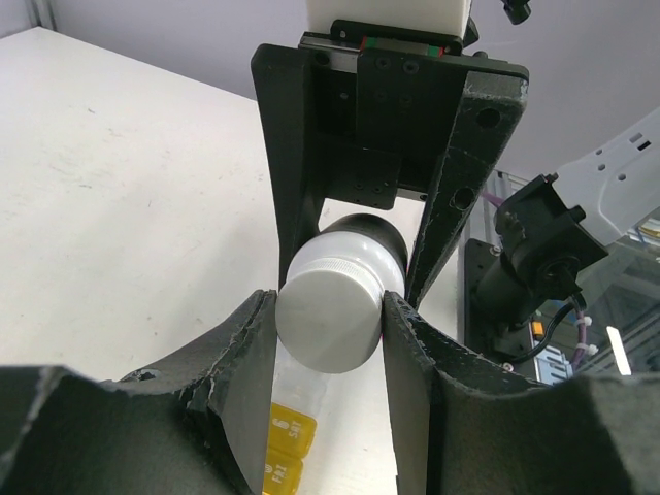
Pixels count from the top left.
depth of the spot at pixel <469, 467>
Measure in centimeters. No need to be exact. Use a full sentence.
The estimated depth of the spot at pixel <469, 467> from the camera is 6 cm.
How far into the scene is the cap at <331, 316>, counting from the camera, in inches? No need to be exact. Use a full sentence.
From the viewpoint of this photo, the cap at <331, 316> is 5 in away.
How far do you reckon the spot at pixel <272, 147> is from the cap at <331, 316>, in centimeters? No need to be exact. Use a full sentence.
The direct distance between the spot at pixel <272, 147> and the cap at <331, 316> works out to 8 cm.
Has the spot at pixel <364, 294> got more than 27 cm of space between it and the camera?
No
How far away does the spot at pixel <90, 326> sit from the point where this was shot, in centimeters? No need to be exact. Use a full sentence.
Relative to the camera, the spot at pixel <90, 326> sits at a depth of 32 cm.
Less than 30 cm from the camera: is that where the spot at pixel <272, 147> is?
Yes
